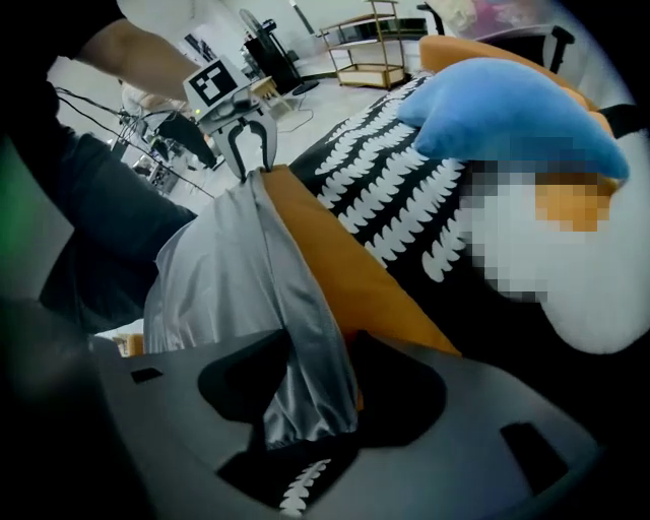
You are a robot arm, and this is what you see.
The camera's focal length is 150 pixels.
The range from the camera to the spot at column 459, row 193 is 18 centimetres.
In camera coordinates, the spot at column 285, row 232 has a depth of 13 centimetres.
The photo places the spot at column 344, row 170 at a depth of 26 centimetres.
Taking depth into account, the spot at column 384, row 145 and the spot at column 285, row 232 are 27 centimetres apart.
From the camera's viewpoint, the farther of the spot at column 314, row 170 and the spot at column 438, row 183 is the spot at column 314, row 170.
